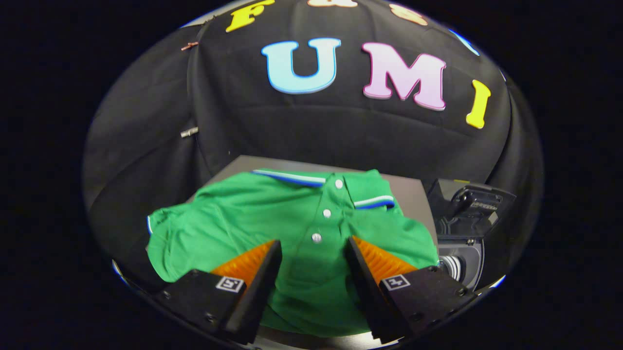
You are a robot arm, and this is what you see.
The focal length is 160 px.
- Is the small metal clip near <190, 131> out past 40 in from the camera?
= No.
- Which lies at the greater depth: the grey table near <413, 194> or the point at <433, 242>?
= grey table near <413, 194>
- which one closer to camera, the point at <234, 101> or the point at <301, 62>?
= point at <301, 62>
